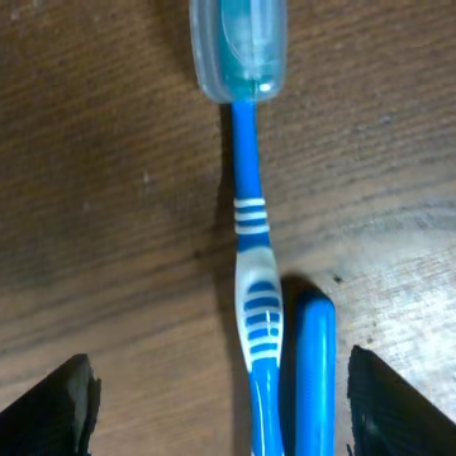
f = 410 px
1. Measure the gap from the fingertips to the toothbrush near (259, 298).
A) 54 mm
B) 28 mm
B)
